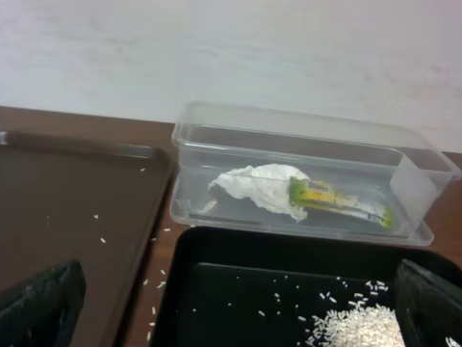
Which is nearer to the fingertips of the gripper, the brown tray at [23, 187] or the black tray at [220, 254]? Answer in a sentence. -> Closest is the black tray.
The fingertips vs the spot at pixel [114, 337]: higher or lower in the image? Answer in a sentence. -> The fingertips are higher in the image.
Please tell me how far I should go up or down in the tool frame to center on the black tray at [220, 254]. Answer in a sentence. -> The up/down offset of the black tray at [220, 254] from the tool axis, in the end effector's frame, is 13.1 cm down.
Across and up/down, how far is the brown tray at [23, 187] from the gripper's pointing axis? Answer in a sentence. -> It's 26.2 cm to the left and 10.5 cm down.
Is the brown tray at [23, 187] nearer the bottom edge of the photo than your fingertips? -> No.
